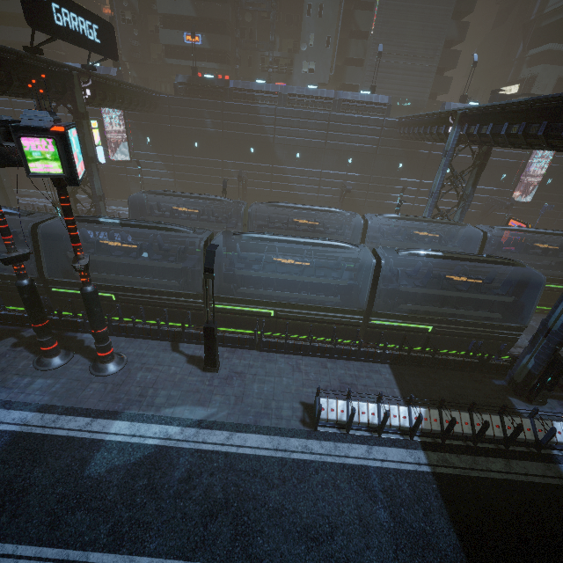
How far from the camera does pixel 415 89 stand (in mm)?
38781

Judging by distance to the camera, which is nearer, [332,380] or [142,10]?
[332,380]

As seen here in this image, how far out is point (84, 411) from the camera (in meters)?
10.4

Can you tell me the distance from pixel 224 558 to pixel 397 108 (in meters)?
49.1

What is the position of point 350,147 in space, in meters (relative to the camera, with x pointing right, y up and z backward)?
(7.98, 15.50, -32.53)

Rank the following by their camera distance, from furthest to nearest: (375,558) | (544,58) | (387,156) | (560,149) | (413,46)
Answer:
(544,58) > (413,46) > (387,156) > (560,149) > (375,558)

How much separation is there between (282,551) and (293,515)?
2.82 feet

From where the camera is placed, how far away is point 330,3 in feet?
119

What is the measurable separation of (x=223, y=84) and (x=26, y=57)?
1874 cm

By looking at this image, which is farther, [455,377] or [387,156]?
[387,156]

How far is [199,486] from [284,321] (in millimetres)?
8051

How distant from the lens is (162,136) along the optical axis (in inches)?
1302

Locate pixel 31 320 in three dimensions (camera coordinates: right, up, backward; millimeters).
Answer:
(-9926, -1553, -11164)

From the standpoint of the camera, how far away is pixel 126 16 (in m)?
36.5

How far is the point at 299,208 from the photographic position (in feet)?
64.9

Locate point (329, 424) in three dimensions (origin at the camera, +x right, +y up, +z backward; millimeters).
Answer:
(1812, -5403, -10641)

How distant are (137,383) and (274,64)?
150 feet

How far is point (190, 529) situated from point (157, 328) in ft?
27.1

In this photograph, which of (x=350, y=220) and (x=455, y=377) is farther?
(x=350, y=220)

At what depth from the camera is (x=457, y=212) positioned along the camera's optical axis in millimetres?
23094

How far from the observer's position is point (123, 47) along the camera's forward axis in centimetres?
3800

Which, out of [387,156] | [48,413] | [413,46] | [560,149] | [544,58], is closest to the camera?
[48,413]

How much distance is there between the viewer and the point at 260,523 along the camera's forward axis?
792cm
